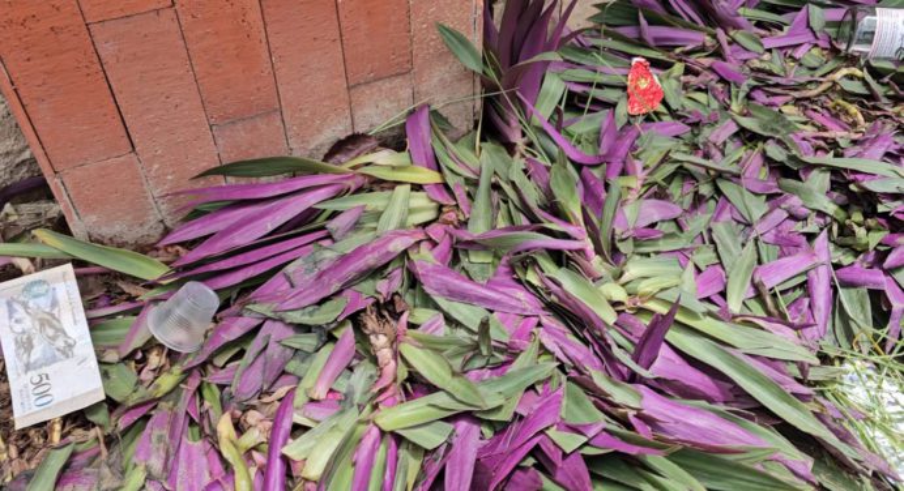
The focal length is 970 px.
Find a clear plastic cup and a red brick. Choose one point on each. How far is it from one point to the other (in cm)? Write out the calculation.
Clear plastic cup: at (184, 317), depth ~ 78.3 cm
Red brick: at (157, 101), depth ~ 80.4 cm
Difference in the image plane ~ 18.1 cm
Depth difference = 80.4 - 78.3 = 2.1 cm
Distance = sqrt(difference in the image plane**2 + depth difference**2) = sqrt(18.1**2 + 2.1**2) = 18.2 cm
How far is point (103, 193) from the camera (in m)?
0.83
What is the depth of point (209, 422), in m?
0.77
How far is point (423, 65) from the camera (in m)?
0.92
